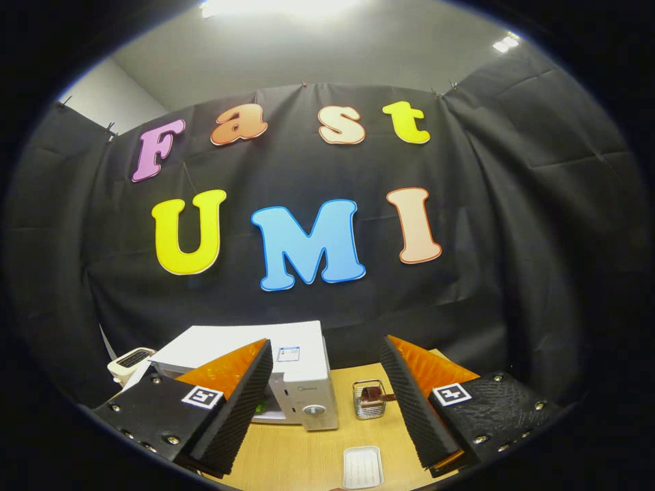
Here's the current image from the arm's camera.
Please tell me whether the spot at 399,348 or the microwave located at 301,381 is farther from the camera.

microwave located at 301,381

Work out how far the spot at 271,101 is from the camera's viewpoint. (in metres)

0.694

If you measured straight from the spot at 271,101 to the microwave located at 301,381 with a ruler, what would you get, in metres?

1.033

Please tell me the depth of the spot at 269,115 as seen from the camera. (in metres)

0.687

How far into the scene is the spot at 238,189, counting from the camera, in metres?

0.666

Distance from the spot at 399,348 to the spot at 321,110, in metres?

0.936

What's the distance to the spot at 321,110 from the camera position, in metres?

0.733

